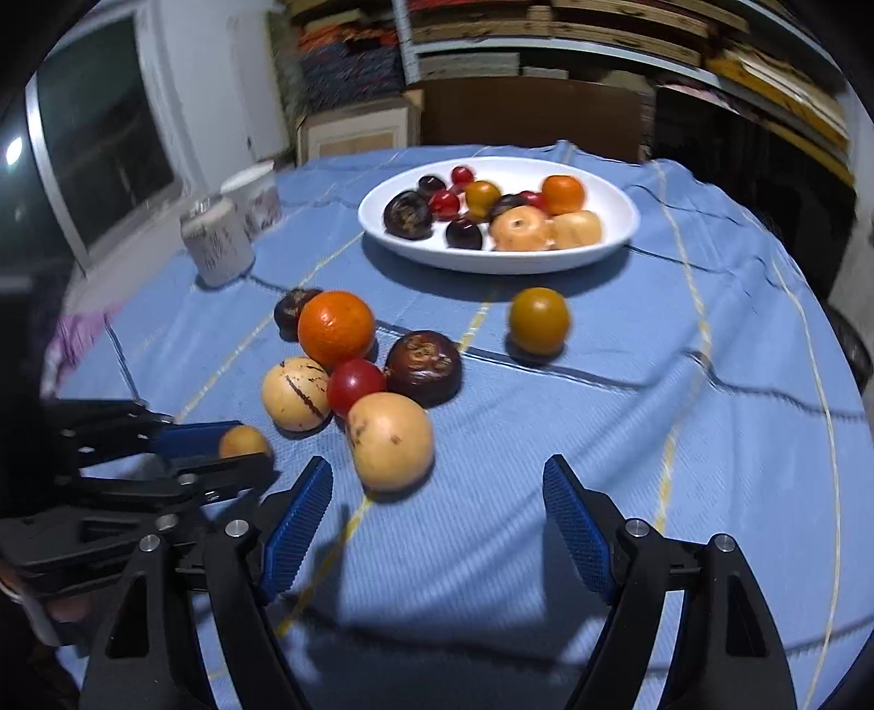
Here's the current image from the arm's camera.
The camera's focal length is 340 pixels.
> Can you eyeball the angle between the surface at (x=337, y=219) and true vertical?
90°
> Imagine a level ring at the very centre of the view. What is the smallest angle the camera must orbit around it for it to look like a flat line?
47°
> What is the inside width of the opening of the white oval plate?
243 millimetres
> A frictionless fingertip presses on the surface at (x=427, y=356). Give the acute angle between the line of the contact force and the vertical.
4°
